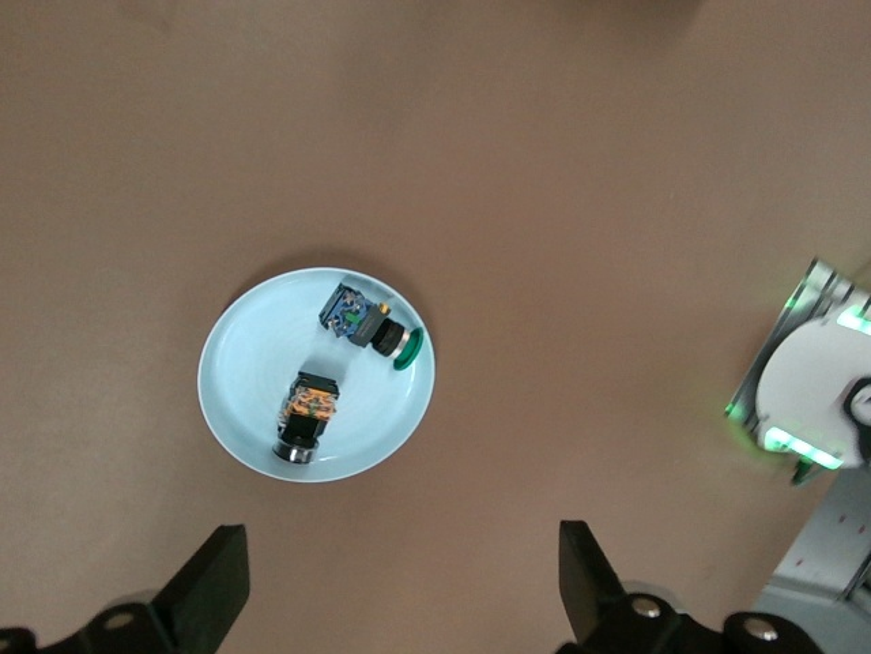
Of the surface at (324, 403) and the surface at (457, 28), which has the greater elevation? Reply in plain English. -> Of the surface at (324, 403) and the surface at (457, 28), the surface at (324, 403) is higher.
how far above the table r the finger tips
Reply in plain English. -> The tool tip's height over the table is 28.2 cm.
